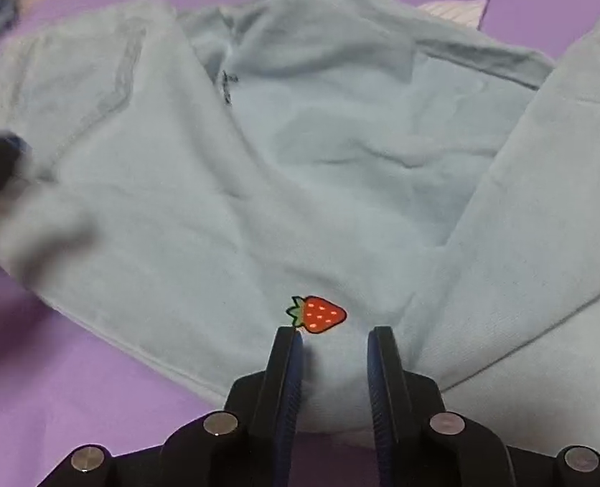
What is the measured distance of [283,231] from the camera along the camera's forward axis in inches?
5.80

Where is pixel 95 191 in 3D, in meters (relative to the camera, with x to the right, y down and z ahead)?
(-0.083, -0.020, 0.165)

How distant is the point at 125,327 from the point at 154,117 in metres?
0.089

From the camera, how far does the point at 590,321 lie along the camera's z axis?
112 mm

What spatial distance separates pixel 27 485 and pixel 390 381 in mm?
134

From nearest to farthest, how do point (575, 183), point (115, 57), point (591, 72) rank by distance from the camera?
point (575, 183) → point (591, 72) → point (115, 57)

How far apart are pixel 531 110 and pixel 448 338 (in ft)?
0.259

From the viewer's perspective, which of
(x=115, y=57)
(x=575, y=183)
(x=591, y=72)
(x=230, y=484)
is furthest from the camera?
(x=115, y=57)

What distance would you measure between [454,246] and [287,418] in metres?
0.068

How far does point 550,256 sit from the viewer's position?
111mm

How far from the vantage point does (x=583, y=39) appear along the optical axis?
155 millimetres

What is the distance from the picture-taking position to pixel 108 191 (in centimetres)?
16.4

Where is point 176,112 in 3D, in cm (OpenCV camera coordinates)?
(-5.3, -5.4, 17.5)

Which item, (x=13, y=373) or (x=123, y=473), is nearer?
(x=123, y=473)

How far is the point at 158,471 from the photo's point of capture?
0.224 feet

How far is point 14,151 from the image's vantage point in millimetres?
108

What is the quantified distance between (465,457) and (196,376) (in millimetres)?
84

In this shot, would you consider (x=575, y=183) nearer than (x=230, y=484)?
No

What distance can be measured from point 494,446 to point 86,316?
132 millimetres

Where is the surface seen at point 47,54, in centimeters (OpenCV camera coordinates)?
(-17.0, -12.2, 23.9)

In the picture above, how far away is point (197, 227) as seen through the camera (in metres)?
0.152

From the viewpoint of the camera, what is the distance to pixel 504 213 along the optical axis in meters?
0.118

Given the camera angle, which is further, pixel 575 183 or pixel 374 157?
pixel 374 157
